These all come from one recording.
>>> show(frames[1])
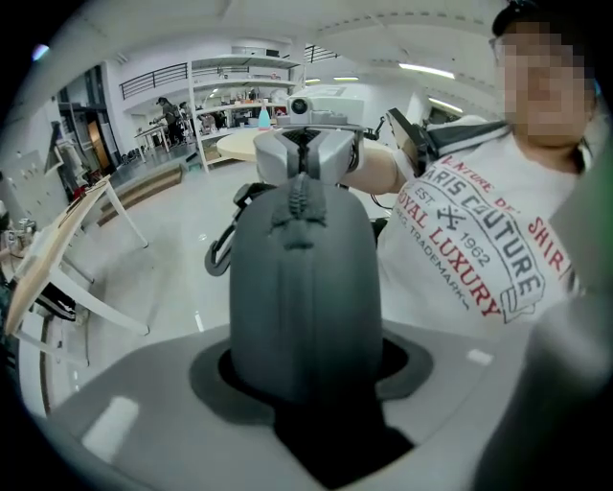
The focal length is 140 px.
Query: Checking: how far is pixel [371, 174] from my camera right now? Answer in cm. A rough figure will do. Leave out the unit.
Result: 28
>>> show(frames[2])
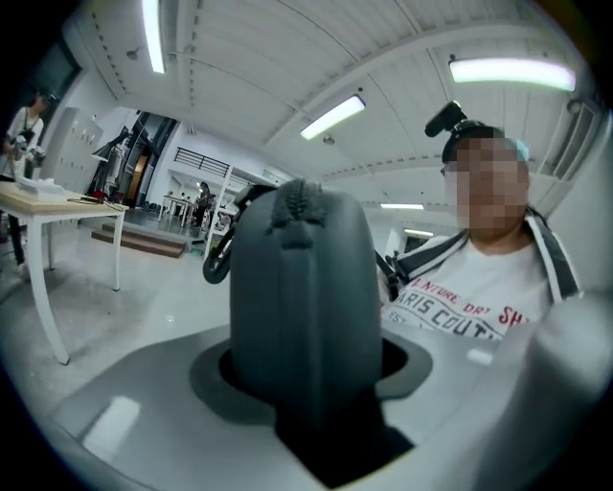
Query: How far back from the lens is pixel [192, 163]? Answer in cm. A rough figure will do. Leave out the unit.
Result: 300
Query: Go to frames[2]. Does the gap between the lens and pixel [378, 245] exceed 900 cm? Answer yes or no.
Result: No.
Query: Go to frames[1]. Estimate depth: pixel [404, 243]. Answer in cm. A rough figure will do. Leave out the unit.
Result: 21
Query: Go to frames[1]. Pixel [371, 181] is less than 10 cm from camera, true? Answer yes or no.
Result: No.
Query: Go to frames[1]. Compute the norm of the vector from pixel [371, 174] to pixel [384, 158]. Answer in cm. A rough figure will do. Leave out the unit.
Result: 5
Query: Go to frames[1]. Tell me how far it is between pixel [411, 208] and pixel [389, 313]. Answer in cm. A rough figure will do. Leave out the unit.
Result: 19
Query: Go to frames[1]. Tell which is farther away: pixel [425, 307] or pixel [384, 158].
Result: pixel [384, 158]
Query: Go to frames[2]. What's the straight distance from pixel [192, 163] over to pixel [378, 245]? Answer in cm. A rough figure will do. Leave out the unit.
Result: 597
